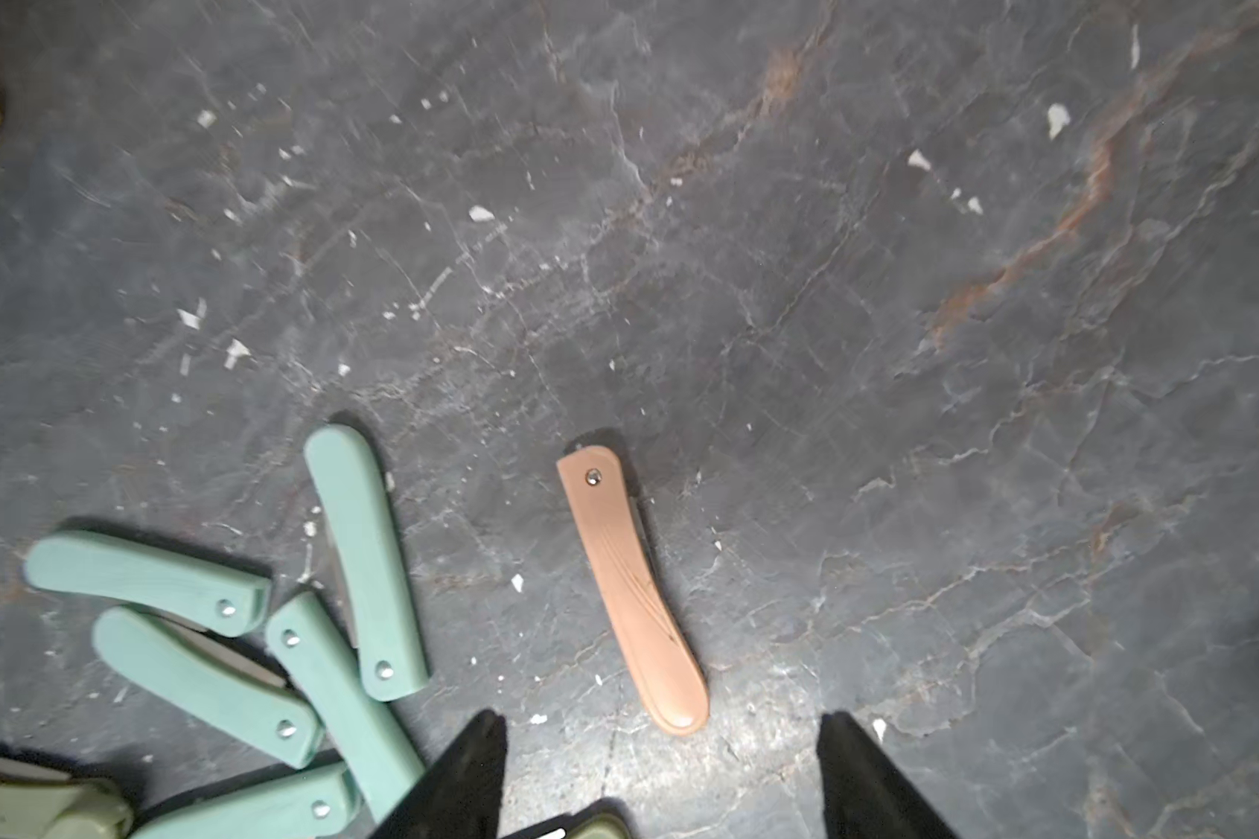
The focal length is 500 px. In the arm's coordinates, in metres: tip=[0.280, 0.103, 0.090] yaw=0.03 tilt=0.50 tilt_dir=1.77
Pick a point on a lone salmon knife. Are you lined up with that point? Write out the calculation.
Lone salmon knife: at (631, 587)
Where the gripper would land: (693, 605)
Error right in the image ≈ -0.022 m
Error up in the image ≈ 0.008 m
Image right, in the arm's axes = (cos(yaw), sin(yaw)) = (cos(0.03), sin(0.03)) = (1.000, 0.030)
Image up, in the arm's axes = (-sin(yaw), cos(yaw)) = (-0.030, 1.000)
Move = error right × image right + error up × image up = -0.022 × (1.000, 0.030) + 0.008 × (-0.030, 1.000) = (-0.022, 0.007) m
Goal = tip + move = (0.280, 0.103) + (-0.022, 0.007) = (0.258, 0.110) m
Distance to move = √((-0.022)² + 0.007²) = 0.023 m
Lined up (within 0.02 m)? 0.023 ≥ 0.02, so no
